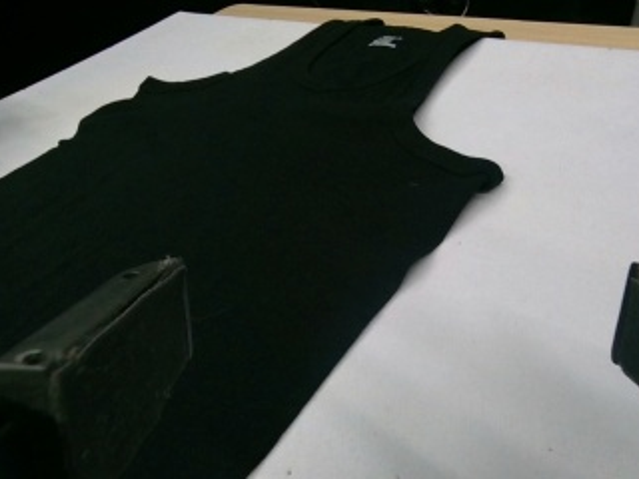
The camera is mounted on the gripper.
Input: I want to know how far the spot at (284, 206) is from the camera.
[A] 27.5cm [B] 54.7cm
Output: [A]
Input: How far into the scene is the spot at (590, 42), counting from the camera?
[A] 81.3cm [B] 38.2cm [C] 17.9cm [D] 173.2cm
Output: [B]
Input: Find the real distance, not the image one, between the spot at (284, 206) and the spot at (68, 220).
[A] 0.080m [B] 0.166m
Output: [B]
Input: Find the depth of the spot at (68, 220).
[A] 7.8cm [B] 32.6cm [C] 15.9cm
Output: [B]
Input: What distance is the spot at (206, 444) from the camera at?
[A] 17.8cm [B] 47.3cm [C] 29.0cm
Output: [A]
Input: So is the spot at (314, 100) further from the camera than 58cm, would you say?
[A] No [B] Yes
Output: [A]
